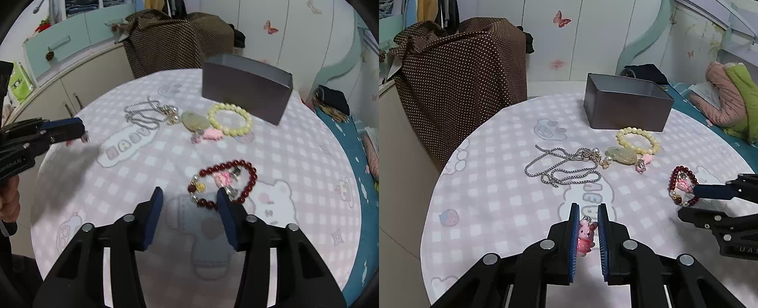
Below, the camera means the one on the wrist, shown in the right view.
1. Is the pink bunny charm at pixel (585,236) nearer the camera than the round table at pixel (491,179), or is it the reverse?
A: the pink bunny charm
B: the round table
A
2. Distance from camera: which is greater, point (604,18) or point (716,169)?
A: point (716,169)
B: point (604,18)
B
3. Is the camera closer to point (652,115) than to point (667,45)?
A: No
B: Yes
B
4. i need the depth for point (531,63)
A: 3.681 m
B: 2.155 m
C: 1.261 m
D: 0.738 m
C
5. Give me the depth of point (484,256).
A: 0.067 m
B: 0.102 m
C: 0.234 m
D: 0.154 m
A
6. Is the camera more than 0.36 m away from point (743,210)?
A: No
B: Yes
A
